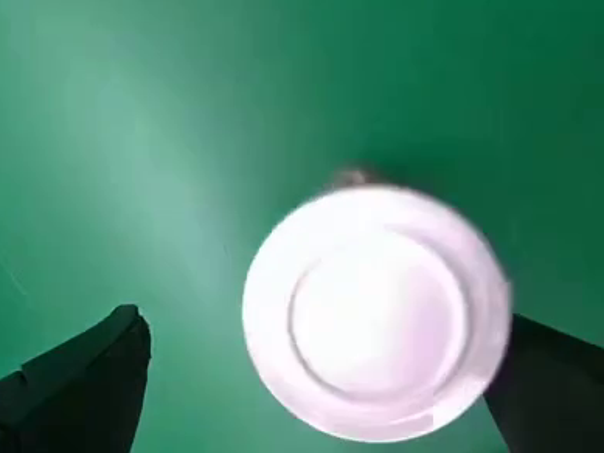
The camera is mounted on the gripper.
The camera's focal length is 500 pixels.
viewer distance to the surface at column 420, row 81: 7.5 inches
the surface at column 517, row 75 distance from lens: 7.5 inches
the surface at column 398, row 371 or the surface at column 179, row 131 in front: the surface at column 398, row 371
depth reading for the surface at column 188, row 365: 8.2 inches
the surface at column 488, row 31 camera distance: 7.4 inches
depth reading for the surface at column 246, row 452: 8.3 inches
